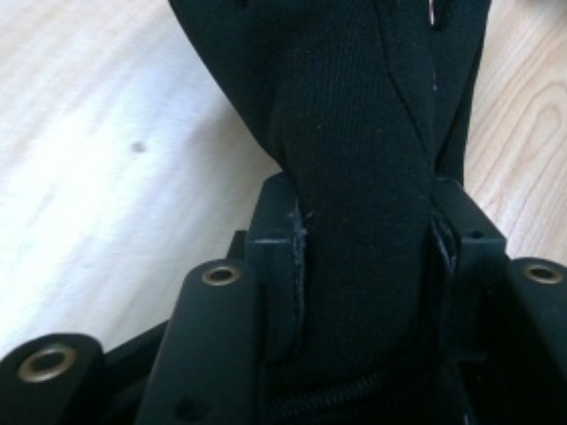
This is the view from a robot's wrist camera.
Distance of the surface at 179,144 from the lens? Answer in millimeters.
The surface at 179,144 sits about 154 millimeters away.
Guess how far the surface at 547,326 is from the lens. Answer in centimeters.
About 5.9 centimeters.
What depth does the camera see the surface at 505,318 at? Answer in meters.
Estimated at 0.071 meters.
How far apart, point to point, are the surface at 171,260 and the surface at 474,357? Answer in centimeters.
Around 9.4 centimeters.
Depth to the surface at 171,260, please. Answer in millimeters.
141 millimeters, roughly.
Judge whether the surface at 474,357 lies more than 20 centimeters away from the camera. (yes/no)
no
